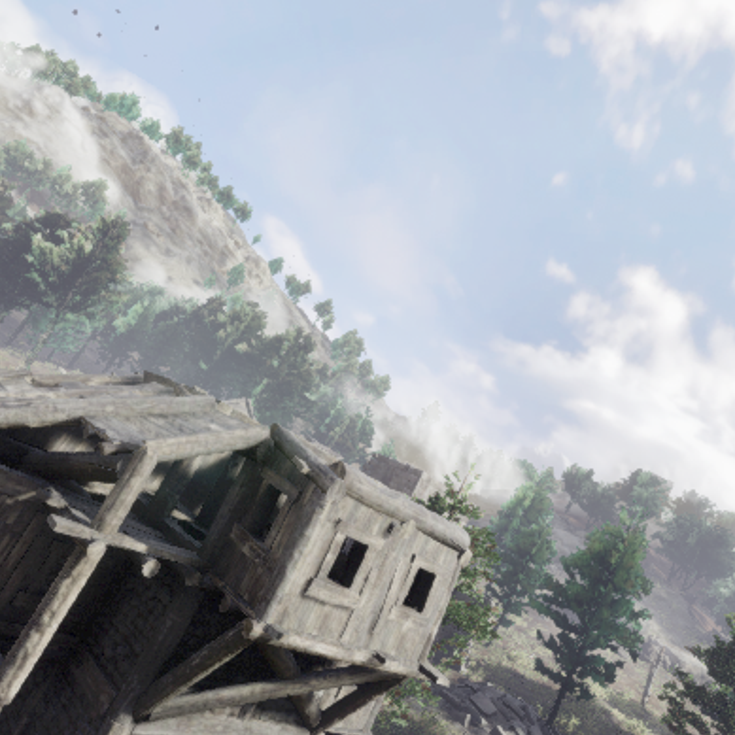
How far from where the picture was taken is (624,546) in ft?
93.6

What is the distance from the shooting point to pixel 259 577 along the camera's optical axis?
1088 cm

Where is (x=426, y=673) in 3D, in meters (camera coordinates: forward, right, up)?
(12.64, 1.31, -6.70)

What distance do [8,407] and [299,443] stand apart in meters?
5.29

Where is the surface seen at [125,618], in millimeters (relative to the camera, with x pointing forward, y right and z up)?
(12549, -4864, -5201)

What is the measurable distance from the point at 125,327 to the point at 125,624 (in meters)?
61.5

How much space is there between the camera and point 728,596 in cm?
7127

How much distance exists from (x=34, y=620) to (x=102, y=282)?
4174cm

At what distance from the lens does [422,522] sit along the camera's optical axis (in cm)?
1247

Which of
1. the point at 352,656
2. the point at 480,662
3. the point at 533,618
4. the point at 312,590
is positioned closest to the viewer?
the point at 312,590

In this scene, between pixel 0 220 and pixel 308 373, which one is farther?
pixel 308 373

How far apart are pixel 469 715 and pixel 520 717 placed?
9.28 ft

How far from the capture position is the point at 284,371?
2517 inches

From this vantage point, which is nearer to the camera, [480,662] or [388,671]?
[388,671]

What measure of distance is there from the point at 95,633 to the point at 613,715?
3284cm

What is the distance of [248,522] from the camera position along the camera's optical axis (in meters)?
11.8

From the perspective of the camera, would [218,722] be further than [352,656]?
Yes

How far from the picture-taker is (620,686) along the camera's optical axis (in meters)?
41.8

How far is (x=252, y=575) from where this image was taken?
11.0 m

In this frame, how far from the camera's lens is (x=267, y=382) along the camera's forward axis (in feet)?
223

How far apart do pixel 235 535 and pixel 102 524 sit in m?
2.32

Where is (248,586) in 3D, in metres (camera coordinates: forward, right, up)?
(10.95, -2.10, -4.02)

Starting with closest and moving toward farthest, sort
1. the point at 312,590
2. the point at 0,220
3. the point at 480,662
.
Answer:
the point at 312,590, the point at 480,662, the point at 0,220
